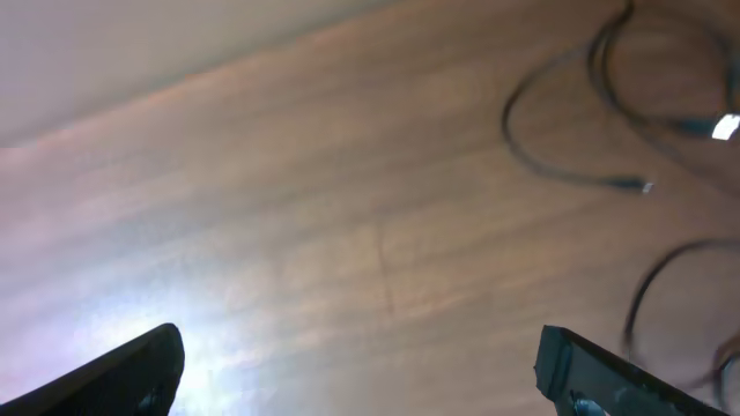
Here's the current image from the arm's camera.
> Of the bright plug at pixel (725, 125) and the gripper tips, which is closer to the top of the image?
The bright plug at pixel (725, 125).
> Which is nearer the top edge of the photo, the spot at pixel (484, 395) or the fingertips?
The fingertips.
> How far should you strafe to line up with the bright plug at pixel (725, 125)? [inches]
Right 13.1 inches.
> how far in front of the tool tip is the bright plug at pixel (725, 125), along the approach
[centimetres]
Approx. 27.8 centimetres.
